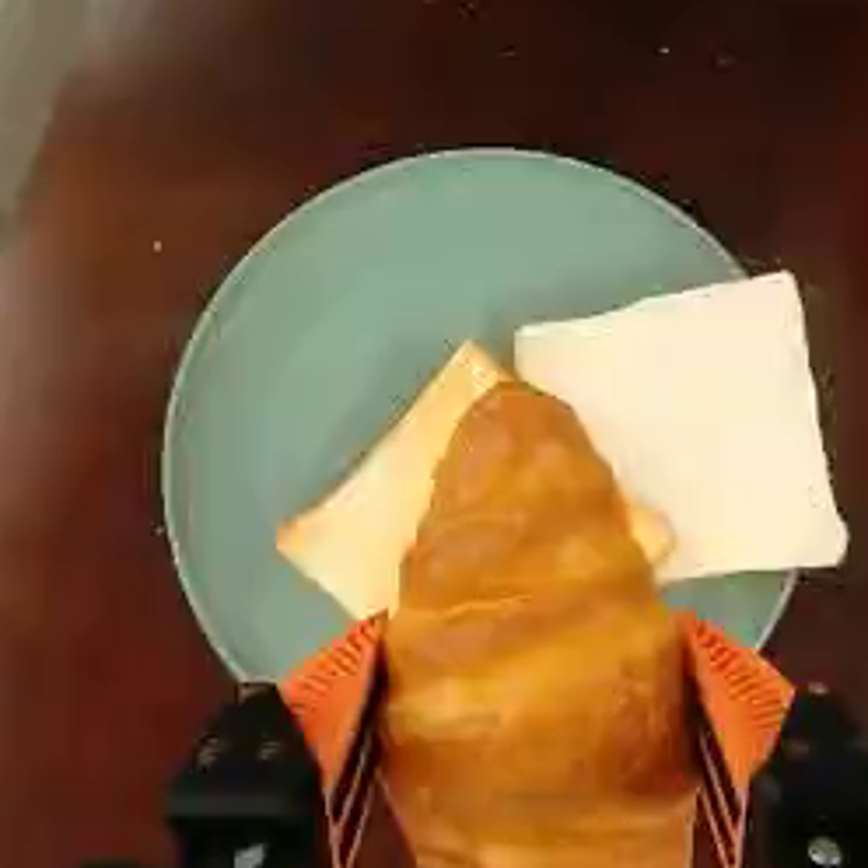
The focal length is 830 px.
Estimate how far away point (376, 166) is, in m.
0.36
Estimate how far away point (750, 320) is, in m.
0.32
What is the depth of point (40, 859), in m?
0.34
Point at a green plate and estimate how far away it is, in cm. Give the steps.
Location: (309, 309)
Edge pixels: (173, 547), (600, 169)
Apparent size = √((600 - 173)² + (547 - 169)²) = 570 px
Actual size ≈ 23.1 cm
Distance = focal length × actual size / apparent size = 830 × 23.1 / 570 = 33.6 cm
